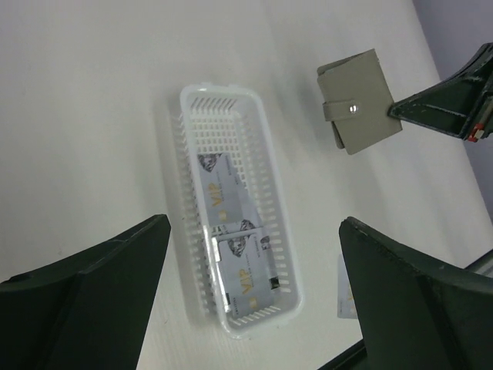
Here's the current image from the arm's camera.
The remaining forward travel before the fingers are even with the loose credit card at (344, 291) is 0.077 m.
The white slotted basket at (182, 193) lies at roughly 0.339 m from the camera.
The arm's lateral step to align the jaws with the loose credit card at (344, 291) is 0.131 m right.
Seen from the wrist camera, the white slotted basket at (182, 193) is offset from the fingertips by 0.078 m left.
